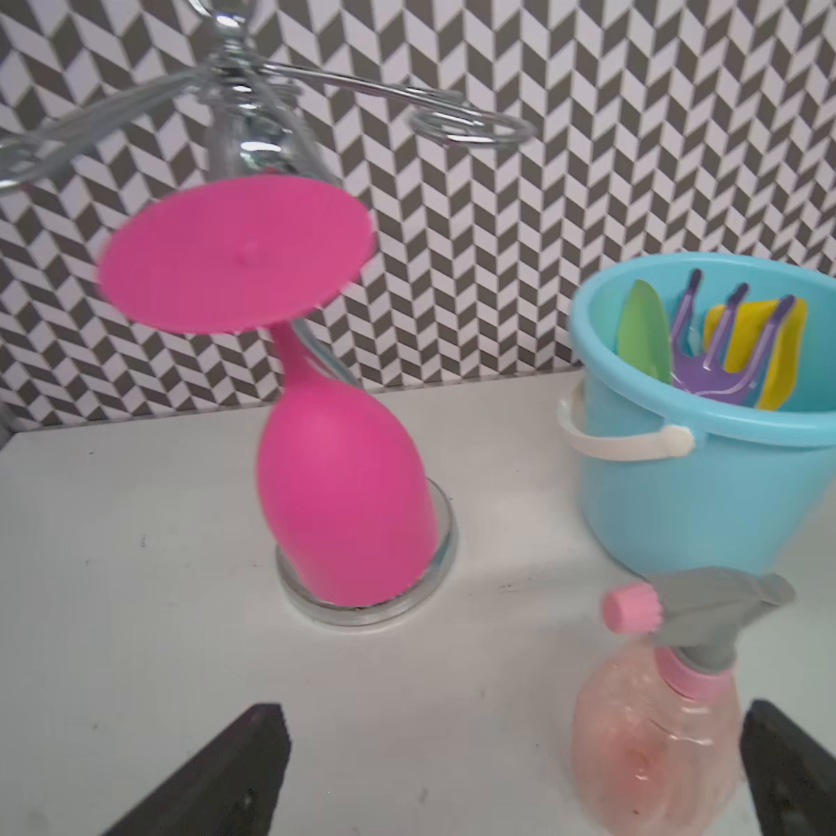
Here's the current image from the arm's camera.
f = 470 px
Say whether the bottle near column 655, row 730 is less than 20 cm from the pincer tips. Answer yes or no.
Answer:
yes
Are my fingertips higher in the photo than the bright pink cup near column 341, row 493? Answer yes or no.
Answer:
no
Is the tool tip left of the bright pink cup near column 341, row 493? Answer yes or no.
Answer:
no
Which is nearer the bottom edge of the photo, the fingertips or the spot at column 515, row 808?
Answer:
the spot at column 515, row 808
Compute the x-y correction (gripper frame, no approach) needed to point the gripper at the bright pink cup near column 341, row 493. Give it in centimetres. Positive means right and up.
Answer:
(-5.7, -2.5)
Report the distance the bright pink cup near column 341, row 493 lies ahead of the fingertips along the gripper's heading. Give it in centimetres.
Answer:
10.9
